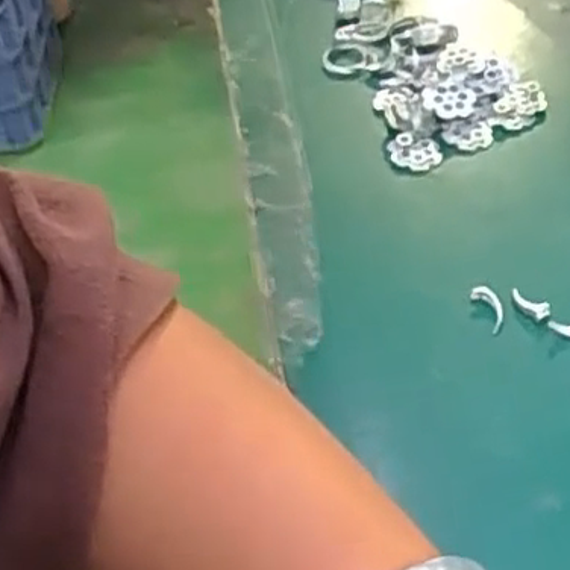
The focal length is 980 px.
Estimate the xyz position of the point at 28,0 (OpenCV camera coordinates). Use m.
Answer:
(-0.407, -0.456, 1.608)

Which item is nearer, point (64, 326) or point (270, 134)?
point (64, 326)

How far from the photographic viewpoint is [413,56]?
52.3 cm

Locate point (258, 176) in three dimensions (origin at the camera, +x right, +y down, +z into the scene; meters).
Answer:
(-0.012, -0.053, 0.481)

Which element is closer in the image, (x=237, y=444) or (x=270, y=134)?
(x=237, y=444)

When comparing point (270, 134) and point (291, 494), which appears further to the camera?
point (270, 134)

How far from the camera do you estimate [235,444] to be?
10.78 inches

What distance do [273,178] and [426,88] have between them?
95 mm

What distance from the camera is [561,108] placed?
498 mm

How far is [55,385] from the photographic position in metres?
0.267

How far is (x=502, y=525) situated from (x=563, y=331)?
94 mm

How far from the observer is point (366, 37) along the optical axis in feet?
1.777

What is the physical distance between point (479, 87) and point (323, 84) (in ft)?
0.288

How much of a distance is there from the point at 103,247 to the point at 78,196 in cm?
3.0

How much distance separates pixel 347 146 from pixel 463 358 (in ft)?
0.472

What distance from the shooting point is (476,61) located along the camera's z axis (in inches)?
19.68

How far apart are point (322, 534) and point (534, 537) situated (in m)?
0.108

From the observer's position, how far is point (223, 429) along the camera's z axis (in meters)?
0.276

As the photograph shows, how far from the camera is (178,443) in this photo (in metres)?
0.272

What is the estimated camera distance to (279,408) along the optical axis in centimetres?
29.0

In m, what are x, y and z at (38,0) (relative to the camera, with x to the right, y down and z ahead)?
(-0.408, -0.476, 1.679)
